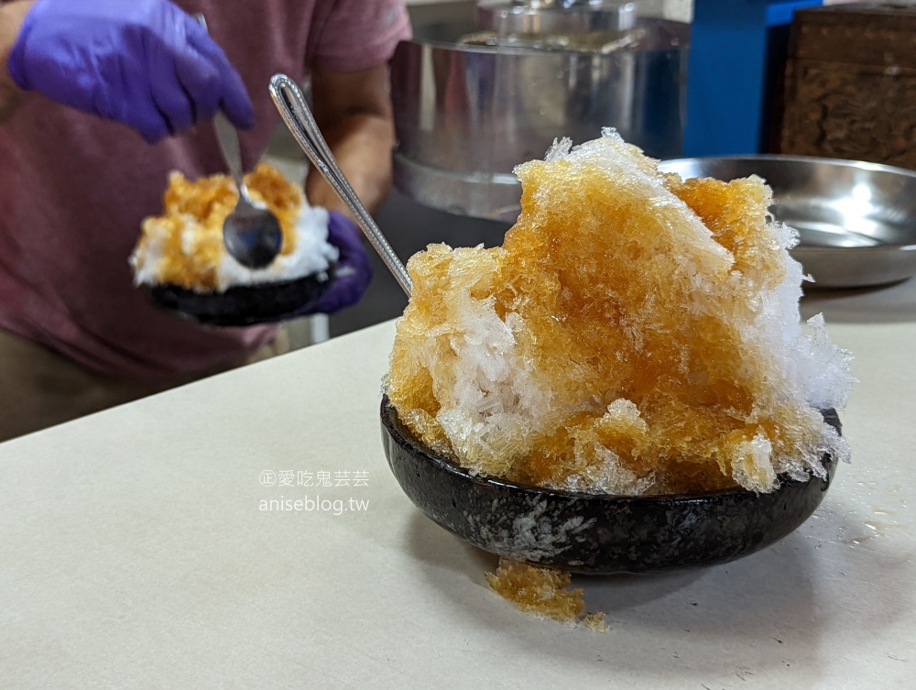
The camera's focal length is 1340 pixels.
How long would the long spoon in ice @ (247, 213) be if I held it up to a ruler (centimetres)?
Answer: 16.4
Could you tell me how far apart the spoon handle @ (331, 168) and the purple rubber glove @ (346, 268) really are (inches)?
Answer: 16.2
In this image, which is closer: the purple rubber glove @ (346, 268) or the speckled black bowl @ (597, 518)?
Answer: speckled black bowl
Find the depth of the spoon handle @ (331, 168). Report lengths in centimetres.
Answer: 53.6
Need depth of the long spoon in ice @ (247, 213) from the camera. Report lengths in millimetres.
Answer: 848
